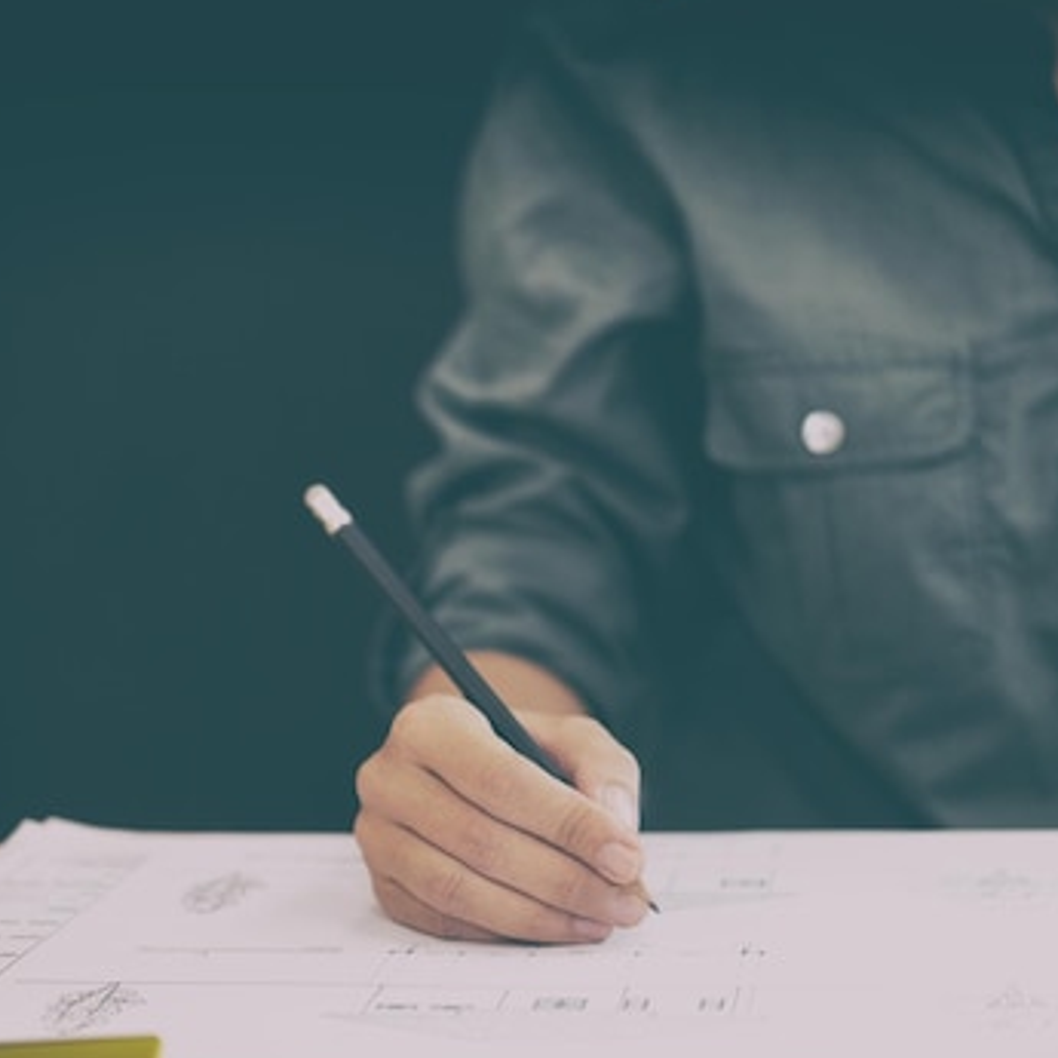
farther of the shirt pocket and the pencil:
shirt pocket
lens-to-blueprint near (685, 973) distance (metres):
0.87
lens-to-point at (575, 421) distance (metres):
1.22
the point at (516, 624) observed depth (metres):
1.17
real distance the shirt pocket near (854, 510) to the pencil near (437, 639) (metres):
0.31
the point at (679, 246) camera distance (metres):
1.24
true distance the point at (679, 246) to the blueprint near (685, 973) (metres):
0.45
spatial distance the point at (771, 87) to the point at (516, 624) (metres):
0.26
